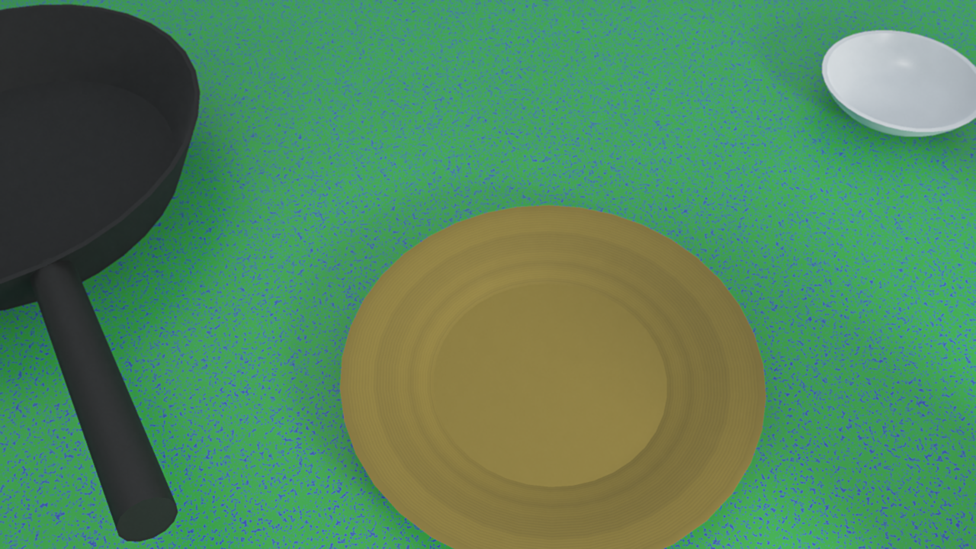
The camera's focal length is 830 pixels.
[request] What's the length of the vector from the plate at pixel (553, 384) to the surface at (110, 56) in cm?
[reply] 37.0cm
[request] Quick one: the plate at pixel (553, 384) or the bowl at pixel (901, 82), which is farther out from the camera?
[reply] the bowl
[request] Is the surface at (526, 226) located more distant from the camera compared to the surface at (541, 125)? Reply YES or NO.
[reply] NO
